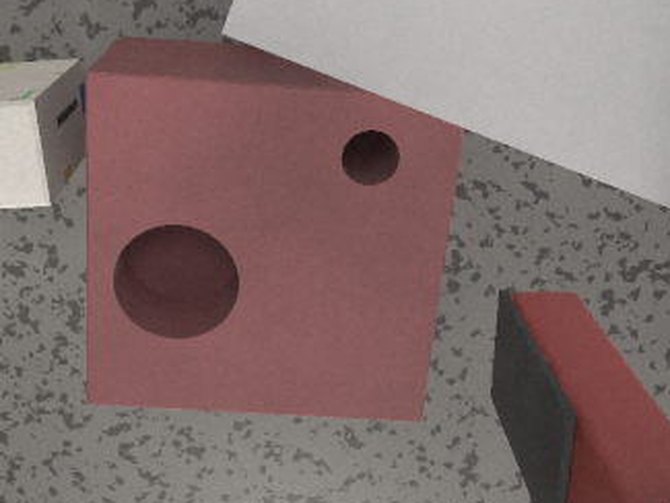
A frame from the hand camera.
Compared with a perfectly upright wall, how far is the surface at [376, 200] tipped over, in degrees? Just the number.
90

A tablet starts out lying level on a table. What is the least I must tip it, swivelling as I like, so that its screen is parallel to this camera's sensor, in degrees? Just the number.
24

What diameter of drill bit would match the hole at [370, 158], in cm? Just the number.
1.1

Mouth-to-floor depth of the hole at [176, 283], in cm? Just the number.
1.7

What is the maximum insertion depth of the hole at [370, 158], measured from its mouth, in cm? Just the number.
2.1

